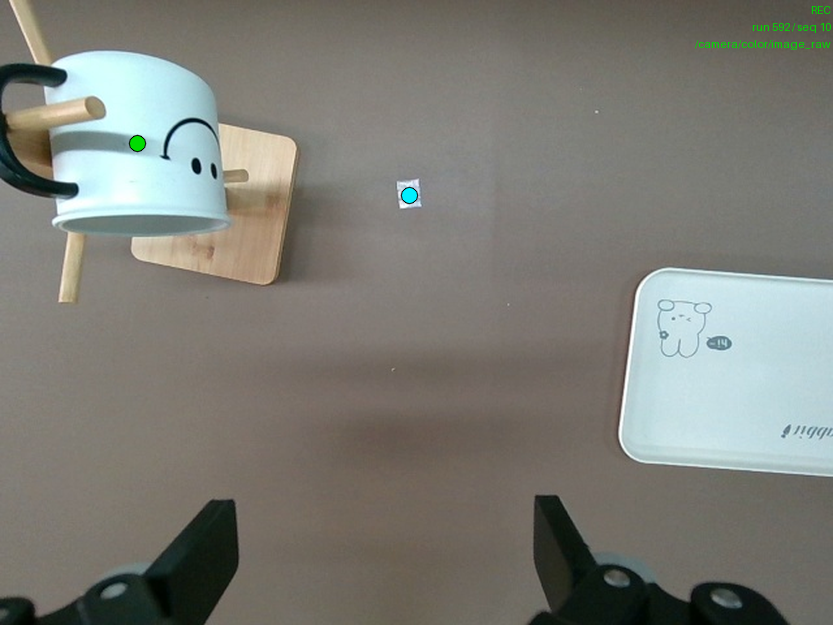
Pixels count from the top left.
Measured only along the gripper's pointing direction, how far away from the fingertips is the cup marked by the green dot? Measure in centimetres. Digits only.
11.5
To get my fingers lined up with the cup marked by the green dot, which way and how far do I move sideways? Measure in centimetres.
14.1 left
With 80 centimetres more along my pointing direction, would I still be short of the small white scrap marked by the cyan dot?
No
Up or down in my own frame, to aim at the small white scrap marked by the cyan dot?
up
